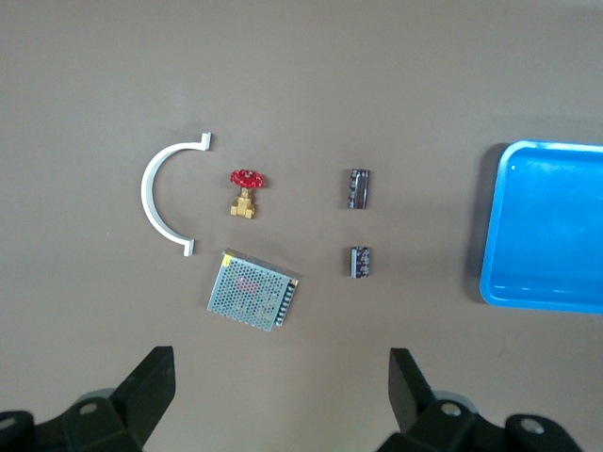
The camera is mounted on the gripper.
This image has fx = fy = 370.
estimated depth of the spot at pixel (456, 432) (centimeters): 9.5
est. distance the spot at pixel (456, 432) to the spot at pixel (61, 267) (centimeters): 69.9
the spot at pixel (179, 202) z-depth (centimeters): 60.2
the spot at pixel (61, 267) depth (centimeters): 62.3
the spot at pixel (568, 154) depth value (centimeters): 55.6
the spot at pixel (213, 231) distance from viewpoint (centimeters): 60.9
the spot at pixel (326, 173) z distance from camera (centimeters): 59.0
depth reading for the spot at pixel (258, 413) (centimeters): 66.2
